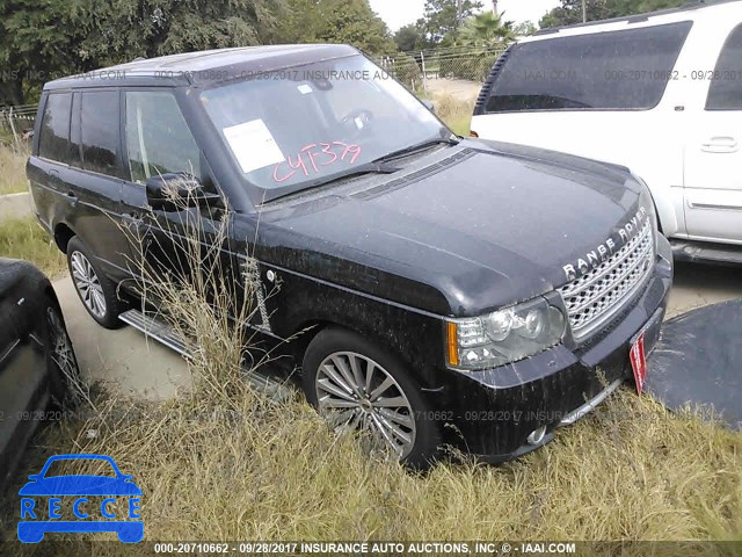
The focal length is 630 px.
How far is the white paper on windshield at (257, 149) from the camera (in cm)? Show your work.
Endpoints: (241, 123), (265, 167)
Physical size ≈ 26.3 cm
Apparent size = √((265 − 241)² + (167 − 123)²) = 50 px
Distance from the camera = focal length × physical size ÷ apparent size = 630 × 26.3 ÷ 50 = 331.4 cm
